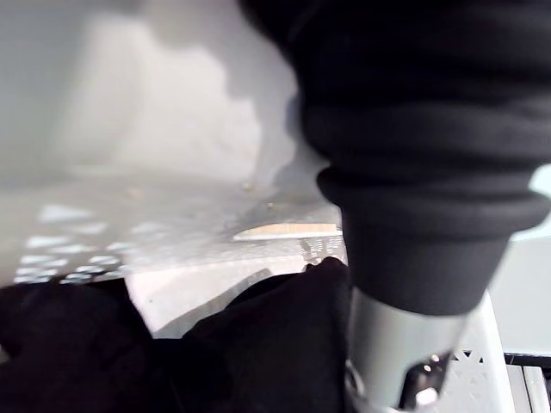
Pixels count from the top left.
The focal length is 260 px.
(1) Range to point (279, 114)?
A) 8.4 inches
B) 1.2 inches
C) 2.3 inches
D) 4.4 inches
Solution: C
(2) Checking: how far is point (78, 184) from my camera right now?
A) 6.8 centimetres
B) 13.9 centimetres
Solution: A
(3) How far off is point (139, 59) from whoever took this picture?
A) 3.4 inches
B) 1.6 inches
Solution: B
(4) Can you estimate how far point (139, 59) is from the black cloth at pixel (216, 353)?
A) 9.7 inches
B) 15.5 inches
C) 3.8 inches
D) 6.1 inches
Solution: D
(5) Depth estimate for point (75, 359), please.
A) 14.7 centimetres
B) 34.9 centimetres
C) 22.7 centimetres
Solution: A
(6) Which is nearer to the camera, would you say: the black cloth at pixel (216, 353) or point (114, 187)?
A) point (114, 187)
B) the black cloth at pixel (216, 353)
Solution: A
